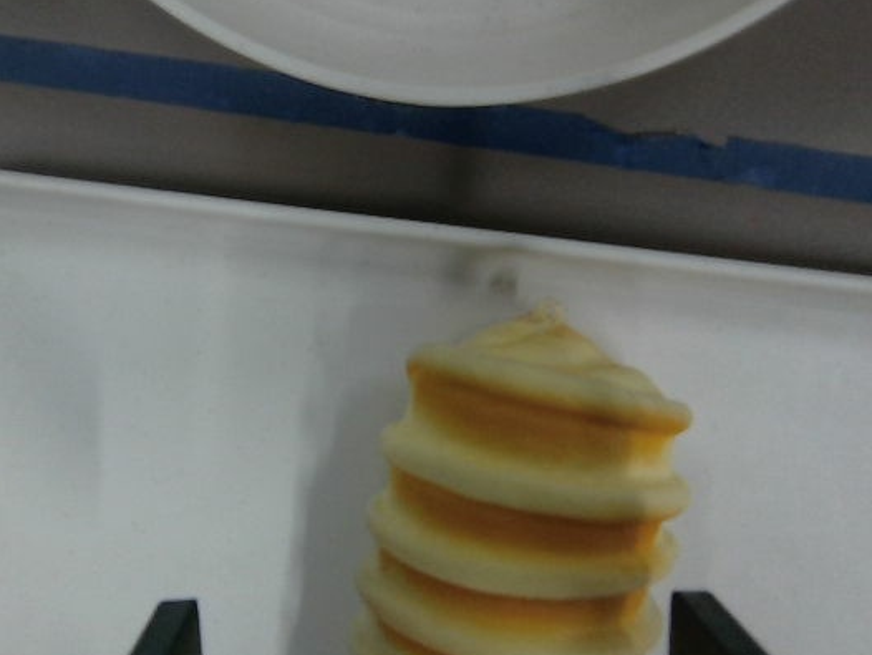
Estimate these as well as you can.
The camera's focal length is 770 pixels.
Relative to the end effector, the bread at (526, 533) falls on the right.
